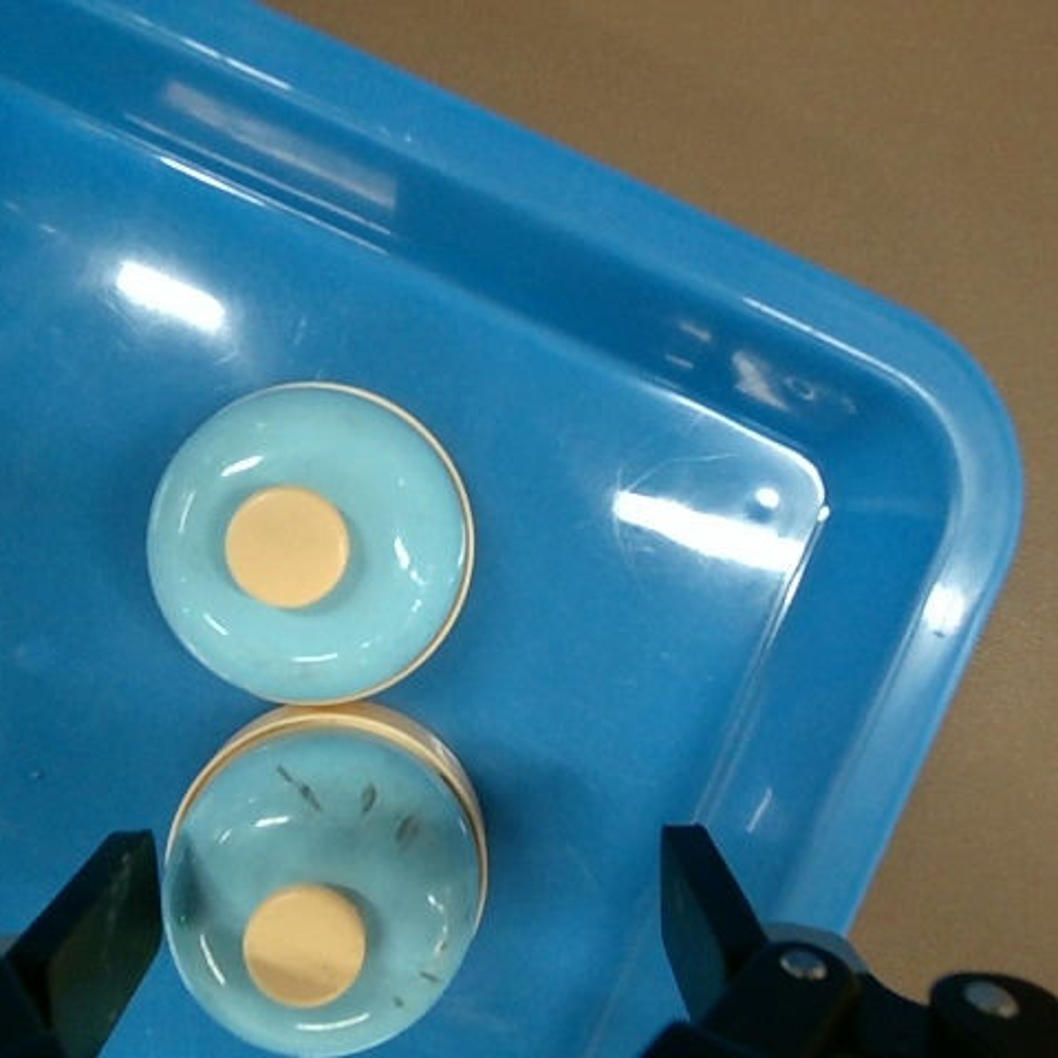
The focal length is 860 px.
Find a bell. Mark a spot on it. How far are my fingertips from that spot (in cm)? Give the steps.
Where the fingertips would meet: at (410, 843), depth ≈ 16.4 cm
Bell: at (327, 882), depth ≈ 13.8 cm
Ahead = object depth − fingertip depth = 13.8 − 16.4 = -2.6 cm
Right of the fingertips ≈ -1.2 cm
Down from the fingertips ≈ -0.3 cm
Total distance = √(ahead² + right² + down²) = √((-2.6)² + (-1.2)² + (-0.3)²) = 2.9 cm
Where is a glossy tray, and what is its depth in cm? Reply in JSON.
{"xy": [858, 574], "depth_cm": 17.0}
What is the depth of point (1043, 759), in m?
0.186
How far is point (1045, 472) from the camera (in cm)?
18.7
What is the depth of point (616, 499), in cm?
18.2
